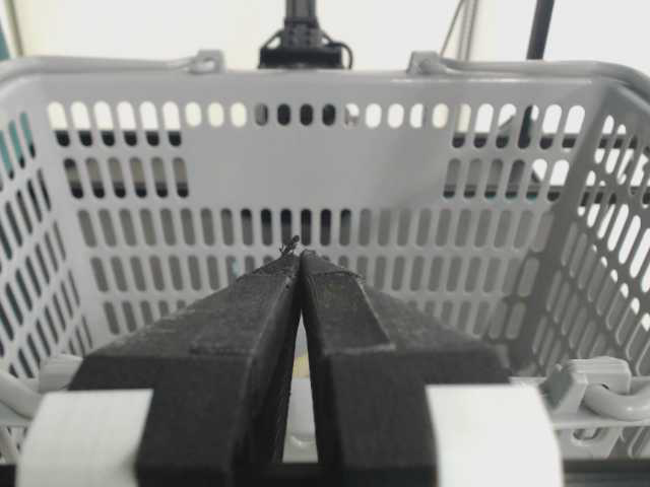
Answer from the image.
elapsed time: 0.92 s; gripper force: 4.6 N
Operator: Give the 3D distance separating the spot at pixel [432, 38] and the basket wall located at [406, 152]. Give it in cm. Round it. Tell me briefly.
Robot: I'd say 67cm.
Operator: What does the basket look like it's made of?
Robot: Plastic
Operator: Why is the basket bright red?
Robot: It's actually grey.
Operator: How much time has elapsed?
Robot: 0.92 s
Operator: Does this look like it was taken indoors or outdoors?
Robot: Indoors
